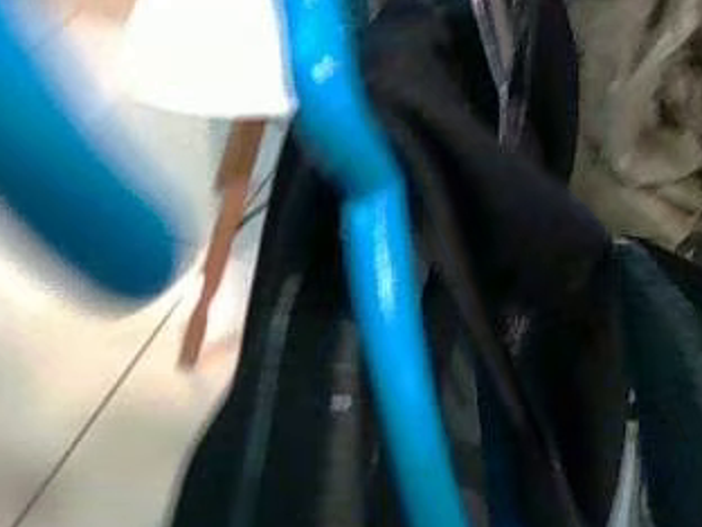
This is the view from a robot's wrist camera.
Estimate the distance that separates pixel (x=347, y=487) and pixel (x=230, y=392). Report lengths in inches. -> 0.5
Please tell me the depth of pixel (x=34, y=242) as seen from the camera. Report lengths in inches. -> 3.2
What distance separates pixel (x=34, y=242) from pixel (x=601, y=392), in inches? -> 2.6
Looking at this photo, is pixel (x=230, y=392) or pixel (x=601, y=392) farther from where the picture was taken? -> pixel (x=601, y=392)
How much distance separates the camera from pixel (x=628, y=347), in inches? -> 3.5
